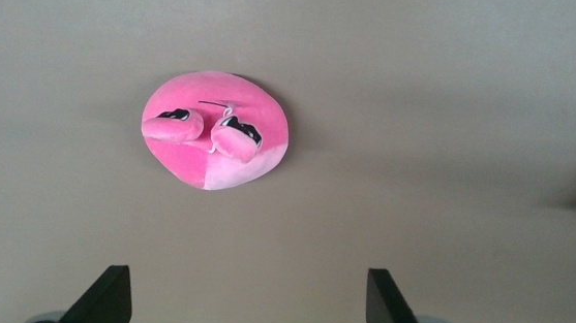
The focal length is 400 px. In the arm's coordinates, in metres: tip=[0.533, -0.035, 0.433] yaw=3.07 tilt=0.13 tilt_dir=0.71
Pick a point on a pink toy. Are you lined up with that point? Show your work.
Pink toy: at (214, 128)
Where the gripper would land: (294, 133)
Error right in the image ≈ -0.073 m
Error up in the image ≈ 0.033 m
Image right, in the arm's axes = (cos(yaw), sin(yaw)) = (cos(3.07), sin(3.07)) = (-0.997, 0.072)
Image up, in the arm's axes = (-sin(yaw), cos(yaw)) = (-0.072, -0.997)
Move = error right × image right + error up × image up = -0.073 × (-0.997, 0.072) + 0.033 × (-0.072, -0.997) = (0.070, -0.038) m
Target = tip + move = (0.533, -0.035) + (0.070, -0.038) = (0.603, -0.073) m
Length of the move = √(0.070² + (-0.038)²) = 0.080 m
Lined up (within 0.02 m)? 0.080 ≥ 0.02, so no
